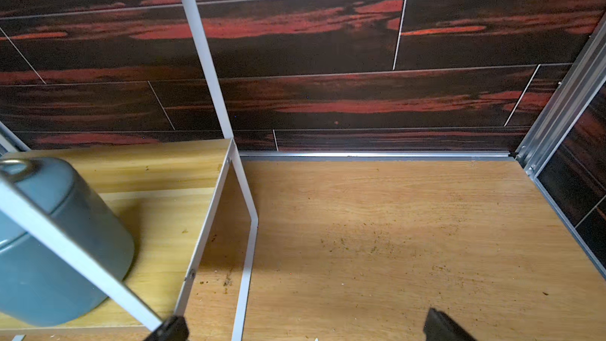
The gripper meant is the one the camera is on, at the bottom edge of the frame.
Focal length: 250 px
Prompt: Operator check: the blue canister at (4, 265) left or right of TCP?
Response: Left.

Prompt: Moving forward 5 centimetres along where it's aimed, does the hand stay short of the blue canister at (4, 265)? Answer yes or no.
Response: No.

